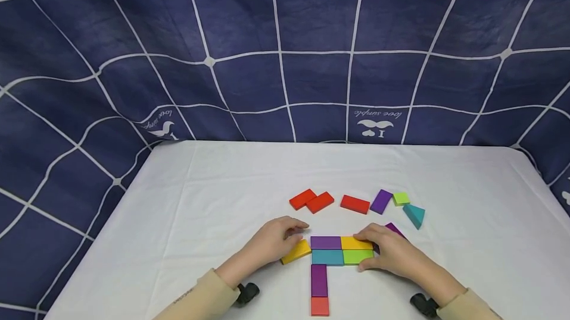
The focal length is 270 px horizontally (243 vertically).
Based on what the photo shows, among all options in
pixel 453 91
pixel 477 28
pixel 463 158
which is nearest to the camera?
pixel 477 28

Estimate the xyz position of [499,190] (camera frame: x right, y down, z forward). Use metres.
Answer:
(0.494, 0.077, 0.612)

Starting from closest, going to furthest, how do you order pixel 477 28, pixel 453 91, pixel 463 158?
pixel 477 28, pixel 453 91, pixel 463 158

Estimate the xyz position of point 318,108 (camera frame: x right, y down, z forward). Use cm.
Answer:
(8.6, -14.8, 69.6)

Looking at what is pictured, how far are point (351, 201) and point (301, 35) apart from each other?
0.41 meters

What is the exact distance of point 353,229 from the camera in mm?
568

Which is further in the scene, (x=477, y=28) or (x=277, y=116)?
(x=277, y=116)

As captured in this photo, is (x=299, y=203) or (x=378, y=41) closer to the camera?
(x=378, y=41)

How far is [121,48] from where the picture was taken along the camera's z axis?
1.911 ft

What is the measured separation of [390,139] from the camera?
0.74m

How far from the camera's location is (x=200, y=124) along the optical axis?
2.556 feet

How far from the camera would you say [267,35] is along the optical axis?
55.2 centimetres

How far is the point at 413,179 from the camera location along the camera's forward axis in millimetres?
652

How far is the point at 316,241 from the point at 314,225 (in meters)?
0.04

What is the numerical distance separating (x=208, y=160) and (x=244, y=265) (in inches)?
15.19

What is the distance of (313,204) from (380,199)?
151 mm

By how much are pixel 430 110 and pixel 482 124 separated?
13.4cm

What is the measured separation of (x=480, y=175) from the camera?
648 mm

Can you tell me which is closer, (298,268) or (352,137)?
(298,268)

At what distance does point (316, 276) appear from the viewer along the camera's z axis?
515 mm

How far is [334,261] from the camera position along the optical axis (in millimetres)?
530

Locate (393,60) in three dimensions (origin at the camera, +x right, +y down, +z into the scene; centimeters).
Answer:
(23.1, -23.6, 56.2)

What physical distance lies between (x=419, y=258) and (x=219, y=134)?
0.60 metres
